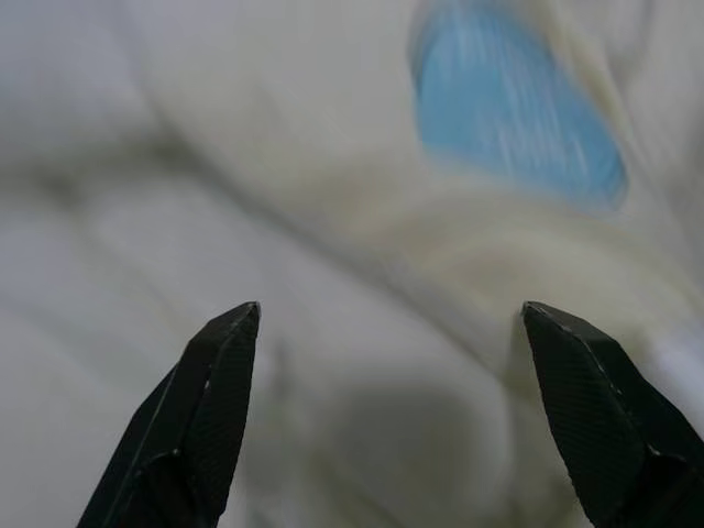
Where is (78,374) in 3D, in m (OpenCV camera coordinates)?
(-0.088, 0.038, 0.143)

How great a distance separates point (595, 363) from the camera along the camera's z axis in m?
0.080

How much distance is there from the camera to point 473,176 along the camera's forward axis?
0.130 metres

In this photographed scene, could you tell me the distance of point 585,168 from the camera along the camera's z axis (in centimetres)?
14.0

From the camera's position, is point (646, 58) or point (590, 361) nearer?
point (590, 361)

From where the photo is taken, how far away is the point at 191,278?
0.531 feet

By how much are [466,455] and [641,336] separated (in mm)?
59

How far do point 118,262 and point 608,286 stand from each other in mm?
161

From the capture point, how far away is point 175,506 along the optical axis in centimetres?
6.9

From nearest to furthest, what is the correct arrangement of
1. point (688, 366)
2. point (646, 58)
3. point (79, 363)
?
point (688, 366) < point (79, 363) < point (646, 58)

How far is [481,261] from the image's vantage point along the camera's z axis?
0.123m

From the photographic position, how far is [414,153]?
133 mm

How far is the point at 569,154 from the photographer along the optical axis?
14.1cm

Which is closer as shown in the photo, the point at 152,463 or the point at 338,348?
the point at 152,463

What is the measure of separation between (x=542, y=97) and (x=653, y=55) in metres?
0.154

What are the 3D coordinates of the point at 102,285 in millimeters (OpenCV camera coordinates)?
(-89, 10, 159)

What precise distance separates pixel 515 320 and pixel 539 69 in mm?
92

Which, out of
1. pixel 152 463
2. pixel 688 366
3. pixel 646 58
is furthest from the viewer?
pixel 646 58

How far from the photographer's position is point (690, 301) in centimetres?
11.6

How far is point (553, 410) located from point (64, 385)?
0.469 feet

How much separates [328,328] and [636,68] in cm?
22.4

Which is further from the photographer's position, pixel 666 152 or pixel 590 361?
pixel 666 152

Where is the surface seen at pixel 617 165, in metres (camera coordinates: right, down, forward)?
(0.088, -0.030, 0.146)
